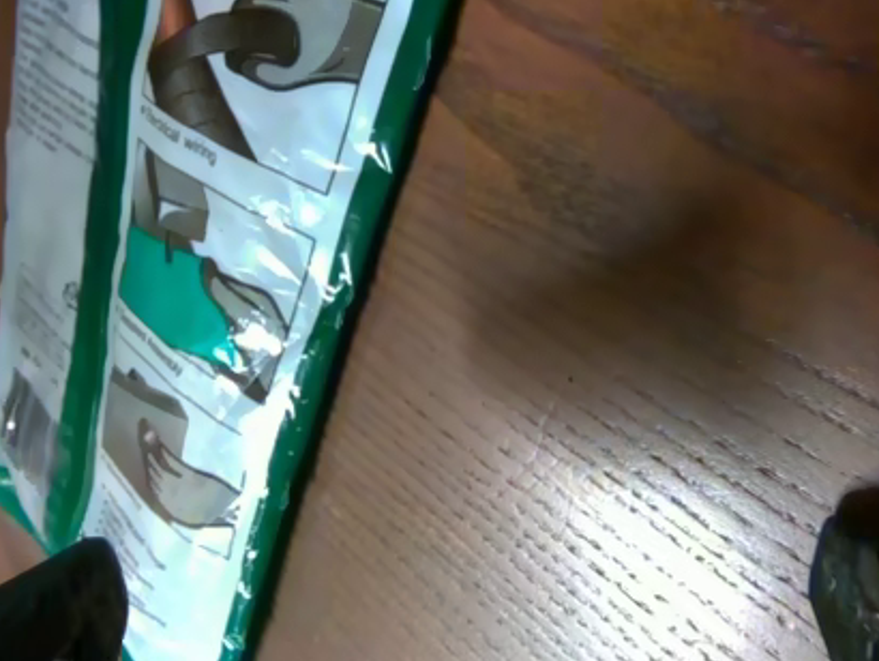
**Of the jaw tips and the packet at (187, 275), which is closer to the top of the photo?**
The packet at (187, 275)

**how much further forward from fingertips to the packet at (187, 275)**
6 cm

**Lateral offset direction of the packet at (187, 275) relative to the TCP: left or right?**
Left

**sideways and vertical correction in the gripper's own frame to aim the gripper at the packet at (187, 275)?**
Left by 6 cm and up by 2 cm

